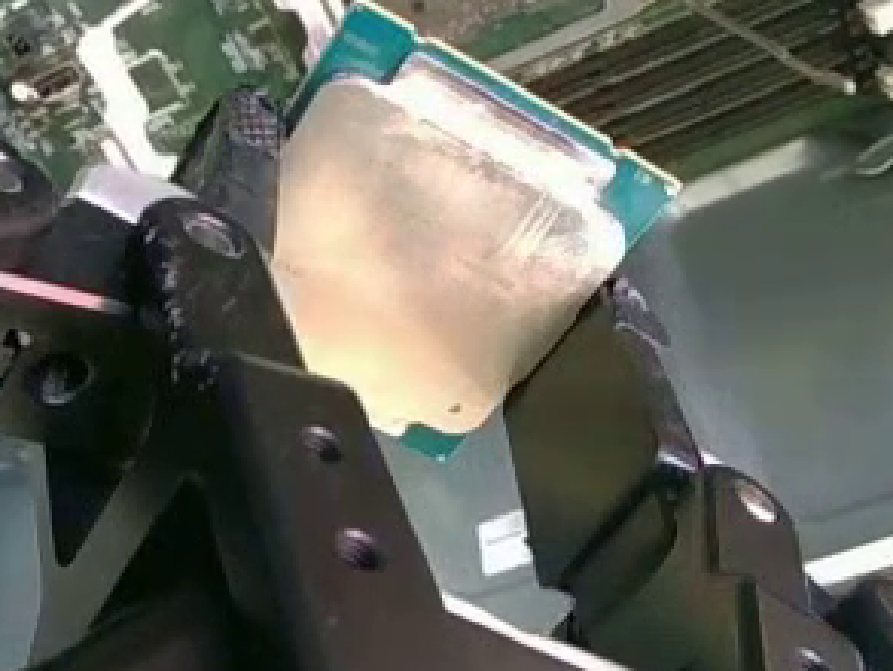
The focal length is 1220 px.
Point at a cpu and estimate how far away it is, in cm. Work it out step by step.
Location: (452, 251)
Edge pixels: (281, 153), (567, 328)
Apparent span = sqrt((567 - 281)^2 + (328 - 153)^2) = 335 px
Actual span: about 4.2 cm
Depth = focal length * actual span / apparent span = 1220 * 4.2 / 335 = 15.3 cm
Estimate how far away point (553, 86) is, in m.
0.320
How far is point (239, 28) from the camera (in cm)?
31.5
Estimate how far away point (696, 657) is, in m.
0.098
